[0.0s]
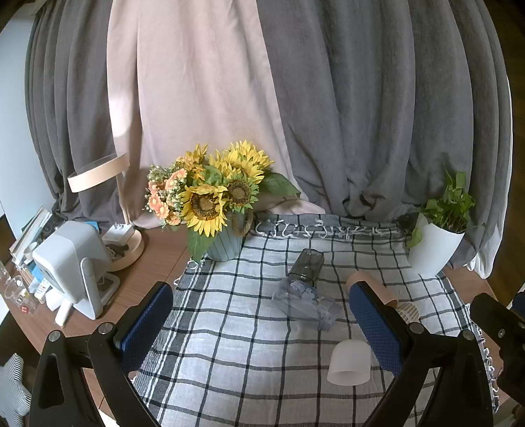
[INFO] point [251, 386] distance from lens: 17.7 centimetres
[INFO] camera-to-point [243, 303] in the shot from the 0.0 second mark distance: 27.7 centimetres
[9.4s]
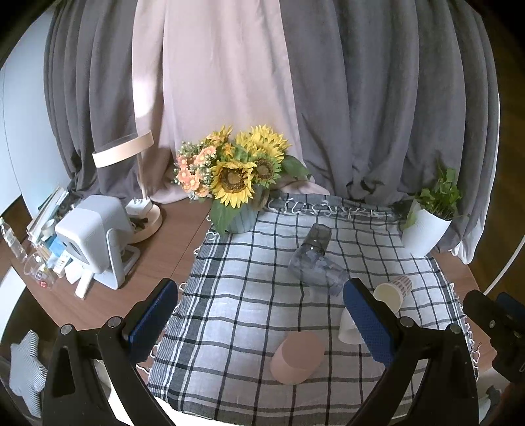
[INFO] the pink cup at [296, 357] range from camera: 20.5 centimetres
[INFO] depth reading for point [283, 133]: 51.3 centimetres
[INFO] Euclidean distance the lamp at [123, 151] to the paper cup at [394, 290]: 64.5 centimetres
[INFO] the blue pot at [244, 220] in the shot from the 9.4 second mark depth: 52.2 centimetres
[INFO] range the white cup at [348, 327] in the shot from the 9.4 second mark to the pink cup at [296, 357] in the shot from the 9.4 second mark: 13.4 centimetres
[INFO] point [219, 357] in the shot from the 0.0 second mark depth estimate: 20.7 centimetres
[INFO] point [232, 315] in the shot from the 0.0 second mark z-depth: 26.0 centimetres
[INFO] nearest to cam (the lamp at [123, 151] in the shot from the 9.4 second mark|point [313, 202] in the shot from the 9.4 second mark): the lamp at [123, 151] in the shot from the 9.4 second mark
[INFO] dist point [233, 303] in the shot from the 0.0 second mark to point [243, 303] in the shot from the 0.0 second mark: 1.4 centimetres
